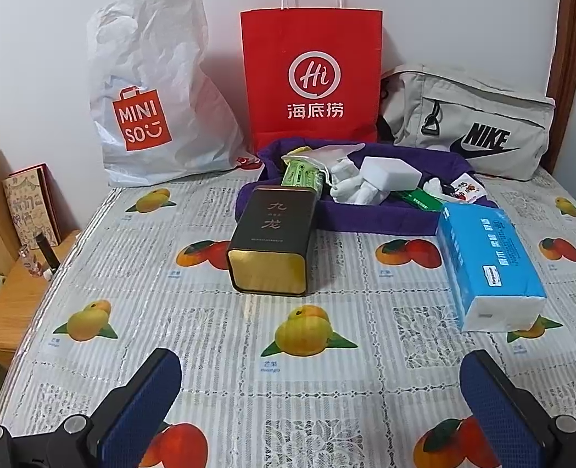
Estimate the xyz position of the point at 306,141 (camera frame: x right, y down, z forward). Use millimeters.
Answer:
(30, -165, 583)

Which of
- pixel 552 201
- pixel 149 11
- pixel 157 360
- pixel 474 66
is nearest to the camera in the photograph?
pixel 157 360

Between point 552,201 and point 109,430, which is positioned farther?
point 552,201

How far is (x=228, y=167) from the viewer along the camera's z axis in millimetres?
575

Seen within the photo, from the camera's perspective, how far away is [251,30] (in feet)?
1.548

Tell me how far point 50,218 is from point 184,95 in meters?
0.560

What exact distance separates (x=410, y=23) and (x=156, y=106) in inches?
19.96

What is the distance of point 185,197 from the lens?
52.1 centimetres

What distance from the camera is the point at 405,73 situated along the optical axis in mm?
520

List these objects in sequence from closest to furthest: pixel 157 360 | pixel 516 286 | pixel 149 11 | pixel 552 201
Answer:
pixel 157 360, pixel 516 286, pixel 149 11, pixel 552 201

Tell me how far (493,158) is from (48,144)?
986 millimetres

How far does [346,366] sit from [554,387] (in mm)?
215

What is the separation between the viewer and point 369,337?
0.997 ft

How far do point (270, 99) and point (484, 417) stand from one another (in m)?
0.558

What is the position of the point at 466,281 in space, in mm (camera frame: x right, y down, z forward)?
(172, 44, 292)

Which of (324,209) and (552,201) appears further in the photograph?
(552,201)

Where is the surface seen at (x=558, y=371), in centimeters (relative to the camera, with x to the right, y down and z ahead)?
(27.1, 13.7, 23.8)

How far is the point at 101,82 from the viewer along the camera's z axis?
42.8cm

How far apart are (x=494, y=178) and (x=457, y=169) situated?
0.113m

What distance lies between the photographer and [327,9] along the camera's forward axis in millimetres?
449

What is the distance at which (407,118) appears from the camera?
0.560 m

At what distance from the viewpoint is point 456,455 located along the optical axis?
0.200 meters

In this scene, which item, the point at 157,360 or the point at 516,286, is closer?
the point at 157,360
